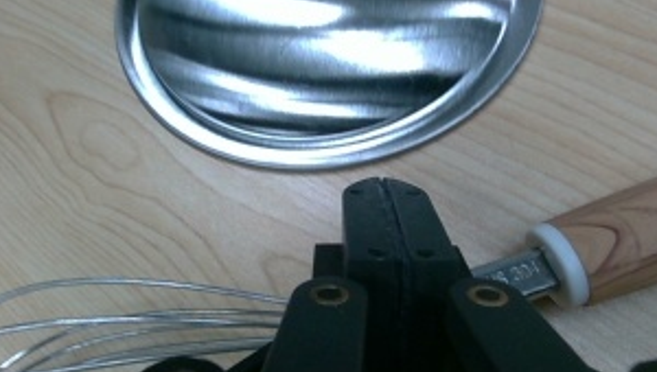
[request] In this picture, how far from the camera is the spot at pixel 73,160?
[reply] The spot at pixel 73,160 sits about 151 mm away.
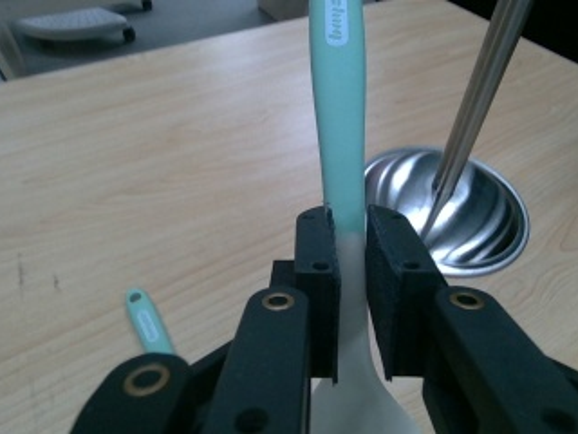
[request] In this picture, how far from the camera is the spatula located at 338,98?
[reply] The spatula located at 338,98 sits about 98 mm away.
